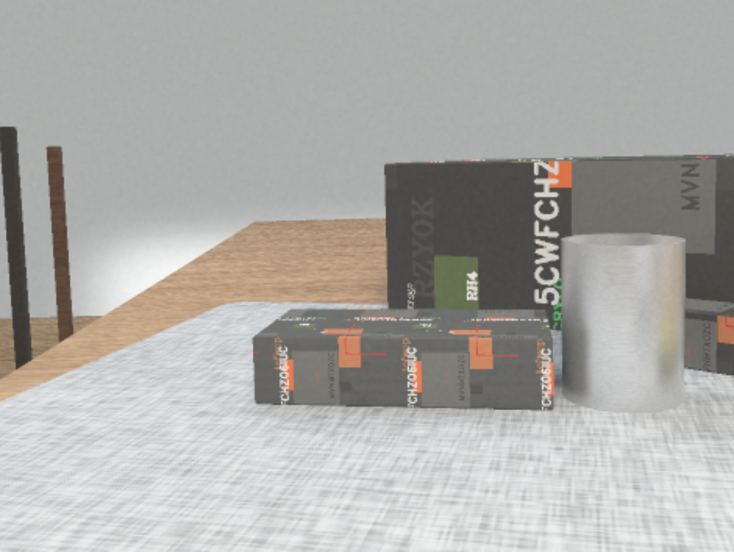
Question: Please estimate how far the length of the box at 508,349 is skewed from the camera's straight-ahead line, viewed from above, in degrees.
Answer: 80

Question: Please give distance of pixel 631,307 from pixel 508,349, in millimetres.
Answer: 48

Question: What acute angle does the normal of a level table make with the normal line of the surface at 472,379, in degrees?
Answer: 90

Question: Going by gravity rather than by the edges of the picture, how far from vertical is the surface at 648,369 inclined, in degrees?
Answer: 0

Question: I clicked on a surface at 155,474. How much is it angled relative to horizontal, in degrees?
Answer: 0

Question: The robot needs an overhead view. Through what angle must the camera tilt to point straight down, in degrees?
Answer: 82

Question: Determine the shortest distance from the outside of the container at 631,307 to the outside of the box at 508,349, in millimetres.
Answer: 5

